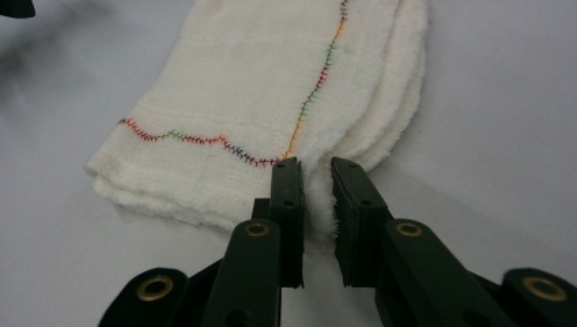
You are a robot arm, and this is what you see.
the point at x=271, y=224 camera range - 0.068 metres
camera-to-folded towel at x=272, y=102 distance - 0.117 metres
shallower of the point at x=40, y=108 and the point at x=117, y=130 - the point at x=117, y=130
farther from lens, the point at x=162, y=213 or the point at x=79, y=79 - the point at x=79, y=79
depth to the point at x=256, y=146 - 0.108 metres
the point at x=256, y=146 to the folded towel at x=272, y=102 dist - 0.021 metres
estimated 3D distance, the point at x=162, y=213 to the point at x=117, y=130 - 0.052 metres
